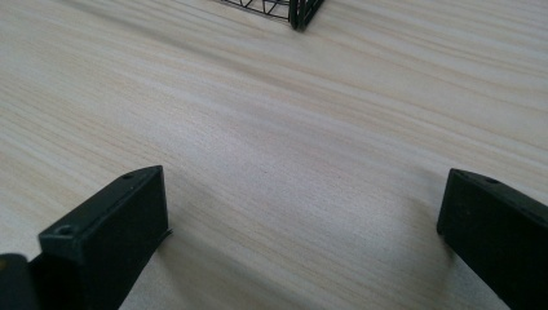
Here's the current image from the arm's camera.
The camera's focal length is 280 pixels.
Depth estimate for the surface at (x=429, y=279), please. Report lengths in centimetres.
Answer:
12.3 centimetres
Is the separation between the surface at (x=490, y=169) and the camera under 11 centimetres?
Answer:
no
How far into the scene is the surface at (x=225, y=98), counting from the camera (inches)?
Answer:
6.7 inches
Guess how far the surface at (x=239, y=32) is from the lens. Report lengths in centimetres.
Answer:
19.7 centimetres
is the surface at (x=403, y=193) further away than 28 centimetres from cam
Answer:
no
